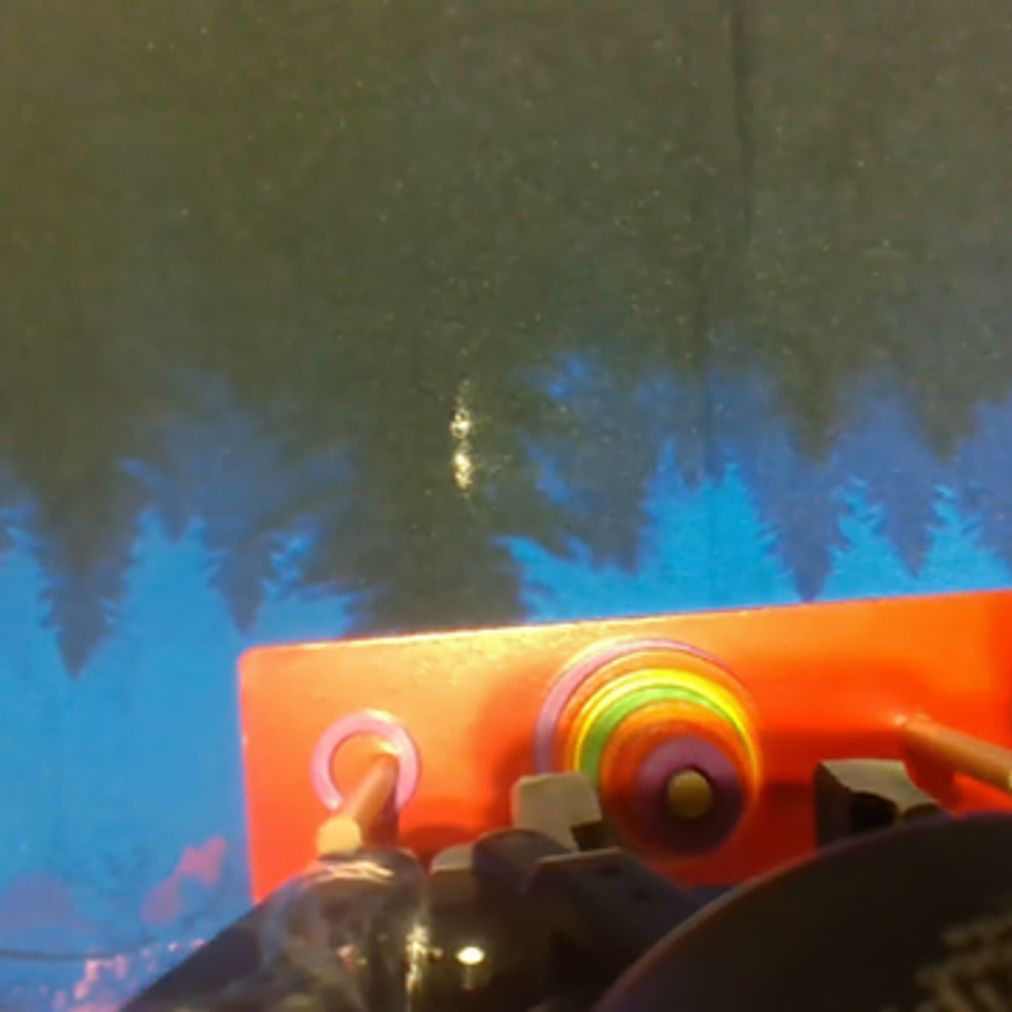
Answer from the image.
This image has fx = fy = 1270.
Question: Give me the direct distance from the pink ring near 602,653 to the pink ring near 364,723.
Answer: ~0.055 m

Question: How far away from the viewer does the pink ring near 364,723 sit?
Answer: ~0.281 m

